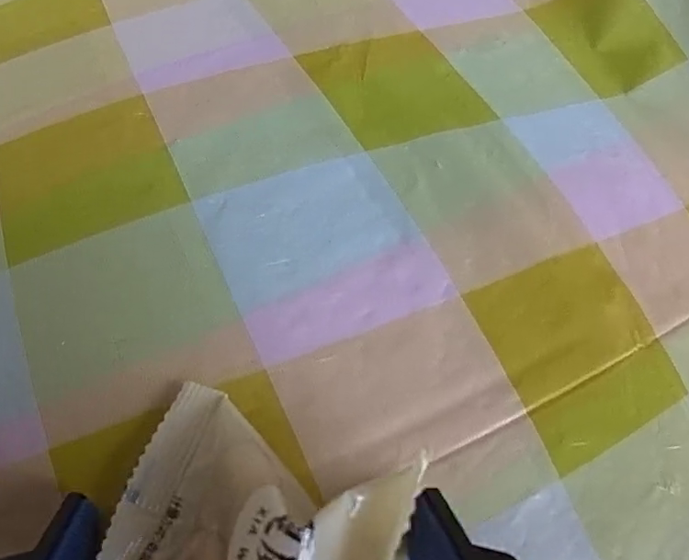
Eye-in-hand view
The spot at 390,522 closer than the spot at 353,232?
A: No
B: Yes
B
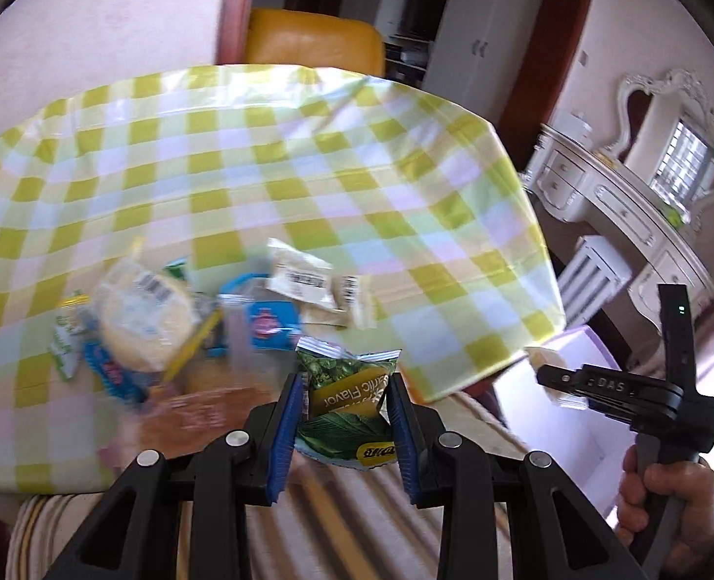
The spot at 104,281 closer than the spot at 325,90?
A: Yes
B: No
A
